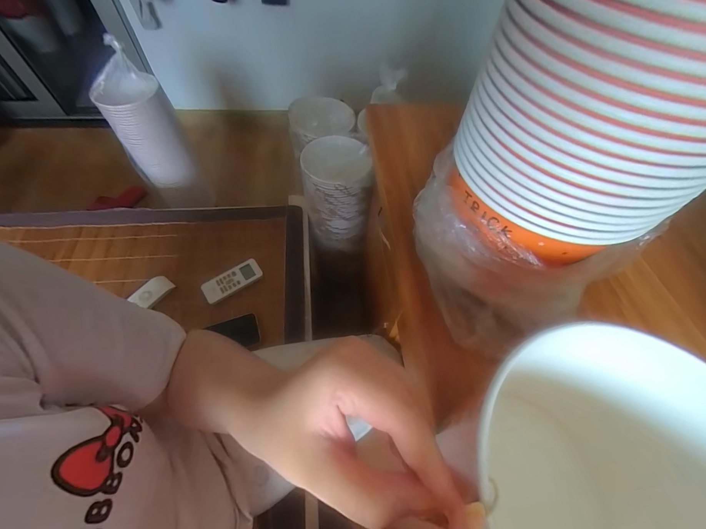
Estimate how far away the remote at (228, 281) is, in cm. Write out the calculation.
Edge pixels: (204, 296), (259, 266)
Actual size ≈ 14.4 cm
Apparent size = √((259 - 204)² + (296 - 266)²) = 63 px
Focal length ≈ 300 px
Distance from the camera = focal length × actual size / apparent size = 300 × 14.4 / 63 = 68.6 cm
